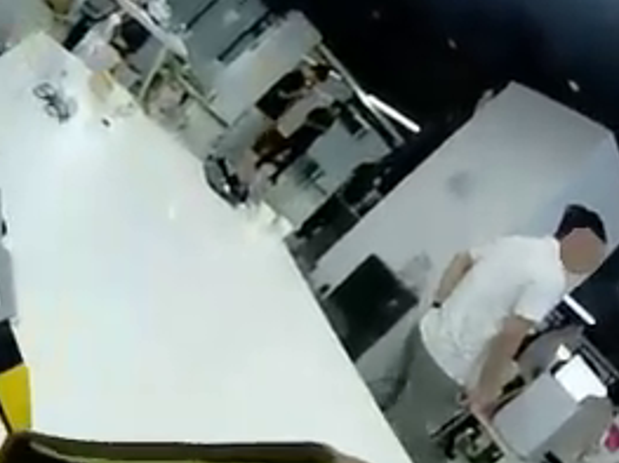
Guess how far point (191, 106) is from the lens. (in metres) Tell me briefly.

It's roughly 4.99 meters from the lens.

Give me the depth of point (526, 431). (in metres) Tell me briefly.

I'd say 2.13 meters.

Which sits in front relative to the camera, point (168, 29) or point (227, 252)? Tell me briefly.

Looks like point (227, 252).

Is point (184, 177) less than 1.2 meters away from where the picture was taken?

no

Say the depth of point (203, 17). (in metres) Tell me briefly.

5.69 meters from the camera.

